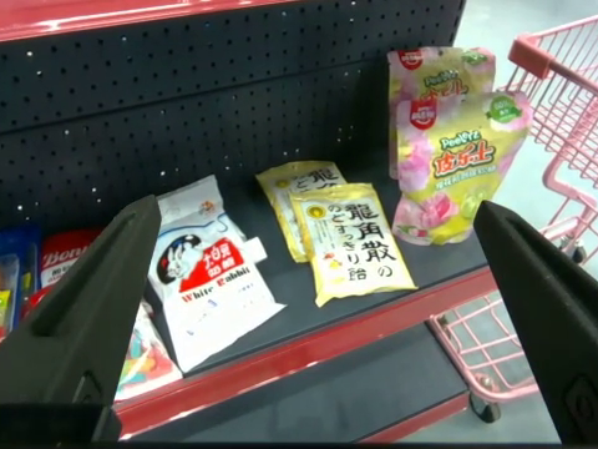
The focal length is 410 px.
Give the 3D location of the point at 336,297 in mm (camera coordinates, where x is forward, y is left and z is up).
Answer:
(511, -46, -91)

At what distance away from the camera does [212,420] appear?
775 mm

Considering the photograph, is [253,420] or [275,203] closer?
[275,203]

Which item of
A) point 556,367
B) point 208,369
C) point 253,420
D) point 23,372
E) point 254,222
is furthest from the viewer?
point 253,420

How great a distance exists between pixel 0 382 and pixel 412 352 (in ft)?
2.949

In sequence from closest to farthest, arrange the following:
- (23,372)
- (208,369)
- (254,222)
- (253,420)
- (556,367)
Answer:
(23,372), (556,367), (208,369), (254,222), (253,420)

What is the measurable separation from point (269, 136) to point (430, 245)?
284 mm

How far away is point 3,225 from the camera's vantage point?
53.8 centimetres

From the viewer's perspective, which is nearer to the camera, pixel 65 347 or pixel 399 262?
pixel 65 347

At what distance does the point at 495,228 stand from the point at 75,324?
0.110 meters

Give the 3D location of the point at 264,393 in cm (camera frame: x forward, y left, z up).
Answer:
(81.1, 7.0, -33.8)

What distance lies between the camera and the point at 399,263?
542 millimetres

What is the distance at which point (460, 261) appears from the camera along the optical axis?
56.9 cm

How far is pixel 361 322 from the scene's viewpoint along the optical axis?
0.513 meters

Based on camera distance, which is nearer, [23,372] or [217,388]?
[23,372]

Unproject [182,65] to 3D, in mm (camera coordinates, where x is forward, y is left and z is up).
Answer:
(501, 143, 194)

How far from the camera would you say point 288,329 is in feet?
1.602

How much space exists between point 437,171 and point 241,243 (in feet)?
0.863

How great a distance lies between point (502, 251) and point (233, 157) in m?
0.540

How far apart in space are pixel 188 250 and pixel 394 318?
278 mm

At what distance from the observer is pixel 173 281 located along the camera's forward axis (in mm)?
477

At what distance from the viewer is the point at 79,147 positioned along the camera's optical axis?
514mm

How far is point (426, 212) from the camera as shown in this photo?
54.4 cm
